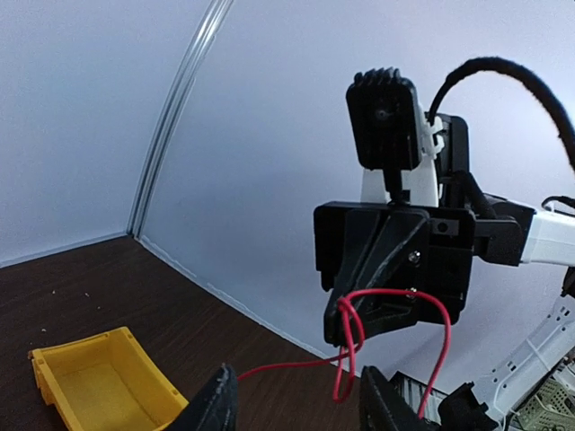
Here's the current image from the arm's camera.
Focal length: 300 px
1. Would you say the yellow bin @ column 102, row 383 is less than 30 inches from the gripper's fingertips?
yes
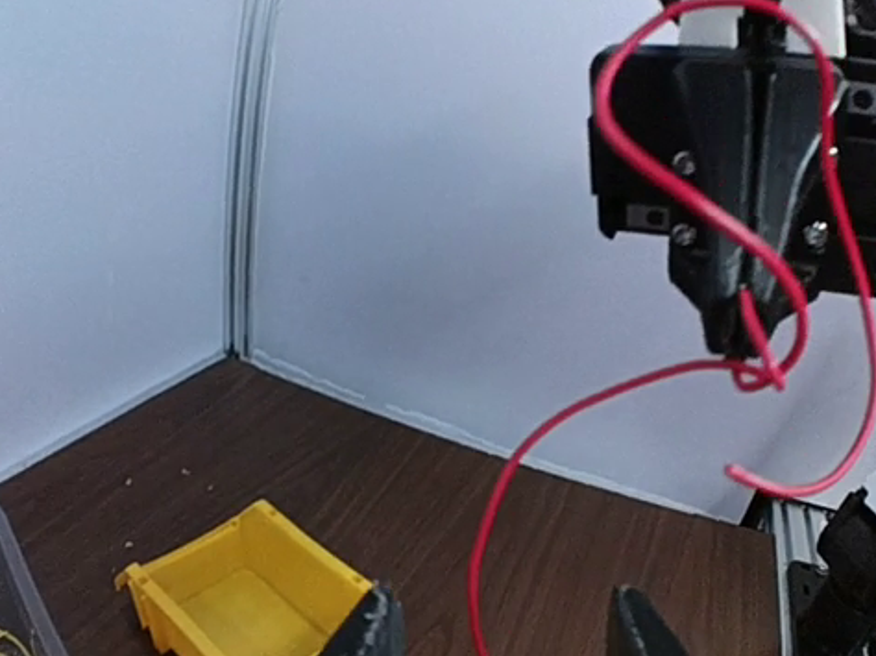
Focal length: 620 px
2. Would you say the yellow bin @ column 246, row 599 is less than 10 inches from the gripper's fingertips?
no
